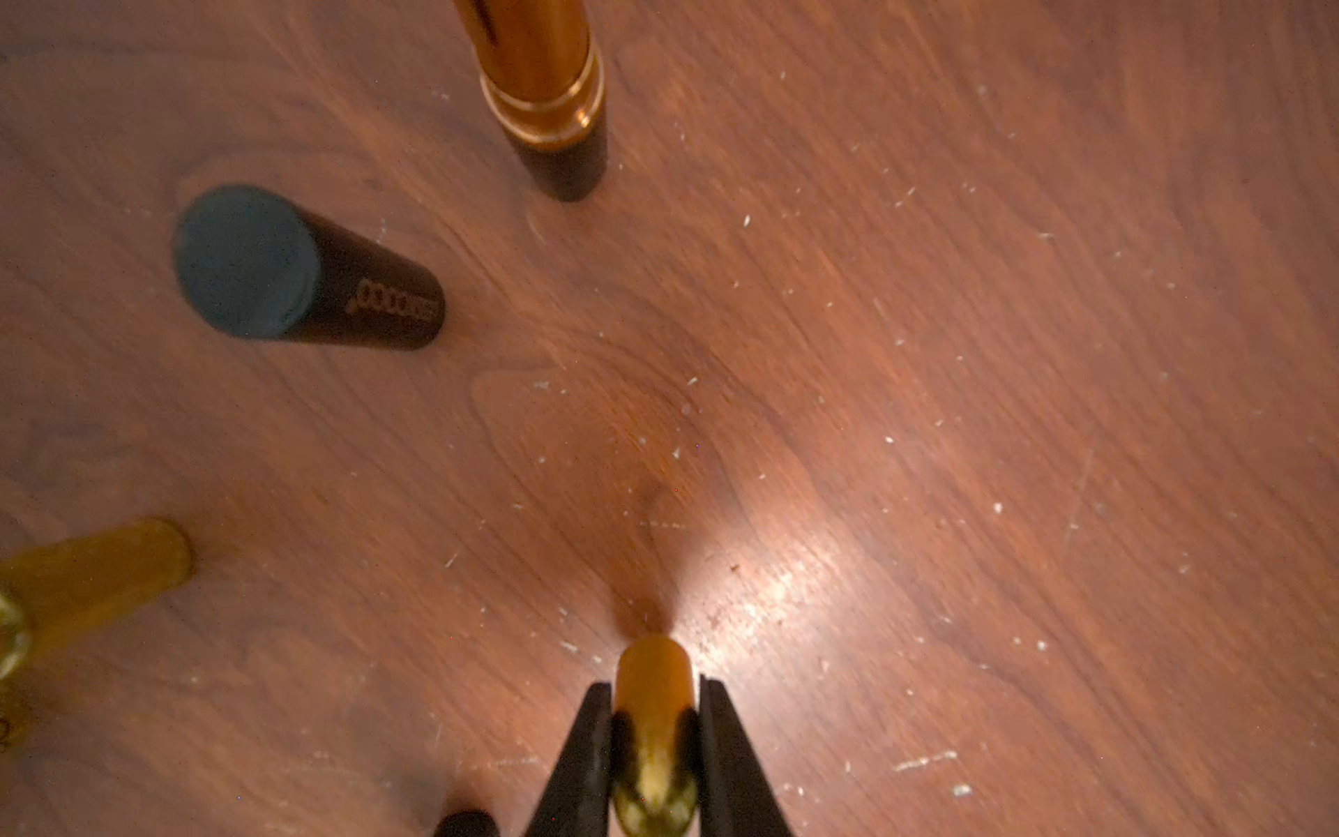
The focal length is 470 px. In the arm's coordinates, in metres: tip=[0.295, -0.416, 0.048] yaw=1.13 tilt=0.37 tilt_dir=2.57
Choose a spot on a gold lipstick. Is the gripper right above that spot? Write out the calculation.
Gold lipstick: pixel (541, 68)
Where the gripper would land: (659, 696)
Error right in the image: about -0.017 m
Error up in the image: about 0.102 m
Image right, in the arm's axes = (cos(yaw), sin(yaw)) = (cos(1.13), sin(1.13)) = (0.427, 0.904)
Image up, in the arm's axes = (-sin(yaw), cos(yaw)) = (-0.904, 0.427)
Move = error right * image right + error up * image up = -0.017 * (0.427, 0.904) + 0.102 * (-0.904, 0.427) = (-0.099, 0.028) m
Goal = tip + move = (0.295, -0.416) + (-0.099, 0.028) = (0.196, -0.388) m
Distance to move = sqrt((-0.099)^2 + 0.028^2) = 0.103 m
Lined up (within 0.02 m)? 0.103 >= 0.02, so no
